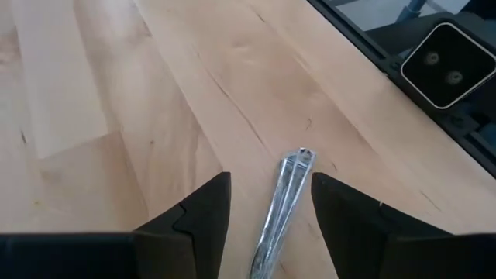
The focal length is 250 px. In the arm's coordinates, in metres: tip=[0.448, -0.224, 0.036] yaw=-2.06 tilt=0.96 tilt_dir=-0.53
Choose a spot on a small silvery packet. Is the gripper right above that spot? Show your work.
Small silvery packet: at (283, 204)
Where the gripper would land: (266, 210)
Offset right in the picture ~ 0.008 m
Offset up in the picture ~ 0.003 m
Picture right, in the arm's axes = (cos(yaw), sin(yaw)) = (cos(-2.06), sin(-2.06)) = (-0.470, -0.883)
Picture up, in the arm's axes = (-sin(yaw), cos(yaw)) = (0.883, -0.470)
Move = offset right * picture right + offset up * picture up = 0.008 * (-0.470, -0.883) + 0.003 * (0.883, -0.470) = (-0.001, -0.008) m
New position = tip + move = (0.448, -0.224) + (-0.001, -0.008) = (0.447, -0.232) m
Length of the move = sqrt((-0.001)**2 + (-0.008)**2) = 0.008 m
Lined up (within 0.02 m)? 0.008 < 0.02, so yes
